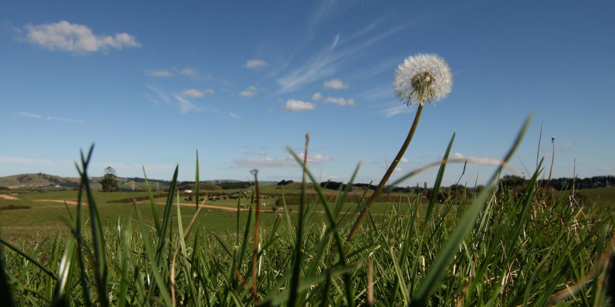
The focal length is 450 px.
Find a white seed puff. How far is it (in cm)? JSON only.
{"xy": [420, 70], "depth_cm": 35.2}
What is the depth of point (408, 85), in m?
0.352
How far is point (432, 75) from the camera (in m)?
0.345
